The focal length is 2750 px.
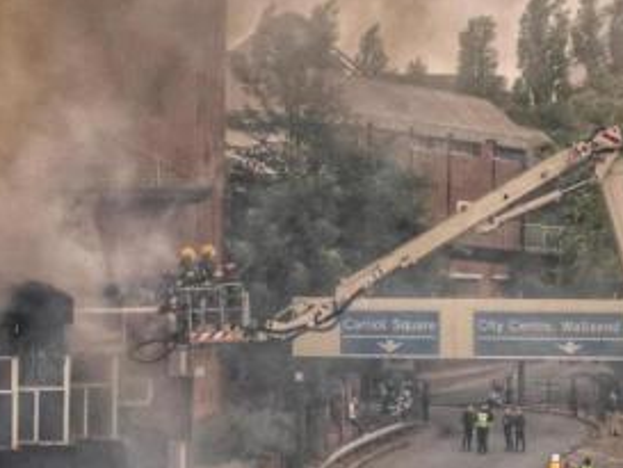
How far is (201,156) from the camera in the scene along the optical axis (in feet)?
215

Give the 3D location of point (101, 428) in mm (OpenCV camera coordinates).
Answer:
(-3990, 3685, 52053)

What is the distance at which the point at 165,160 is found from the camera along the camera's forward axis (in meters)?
60.2

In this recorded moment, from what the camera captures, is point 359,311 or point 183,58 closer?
point 183,58

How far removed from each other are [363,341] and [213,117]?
9365mm

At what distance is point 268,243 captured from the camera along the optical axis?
260ft

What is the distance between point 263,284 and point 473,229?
27428 mm

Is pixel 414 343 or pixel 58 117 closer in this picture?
pixel 58 117

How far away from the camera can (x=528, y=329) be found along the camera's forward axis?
2937 inches

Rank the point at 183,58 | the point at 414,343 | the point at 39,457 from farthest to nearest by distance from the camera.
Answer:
the point at 414,343 > the point at 183,58 > the point at 39,457

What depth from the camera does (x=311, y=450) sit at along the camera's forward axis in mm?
75996

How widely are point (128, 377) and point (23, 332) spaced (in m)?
3.23

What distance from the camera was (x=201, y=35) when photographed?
204 ft

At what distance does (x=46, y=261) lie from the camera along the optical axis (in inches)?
2077

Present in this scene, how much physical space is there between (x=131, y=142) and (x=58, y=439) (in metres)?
7.89

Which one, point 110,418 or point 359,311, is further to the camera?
point 359,311

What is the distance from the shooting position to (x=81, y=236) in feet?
177

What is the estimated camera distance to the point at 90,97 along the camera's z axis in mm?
54492

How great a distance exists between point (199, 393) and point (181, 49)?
13677 millimetres

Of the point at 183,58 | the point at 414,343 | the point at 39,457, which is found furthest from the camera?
the point at 414,343

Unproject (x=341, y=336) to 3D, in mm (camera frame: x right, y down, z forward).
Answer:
(803, 2778, 74300)

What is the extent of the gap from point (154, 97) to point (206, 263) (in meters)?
7.55

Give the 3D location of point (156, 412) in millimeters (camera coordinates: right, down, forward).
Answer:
(-3014, 3457, 53239)
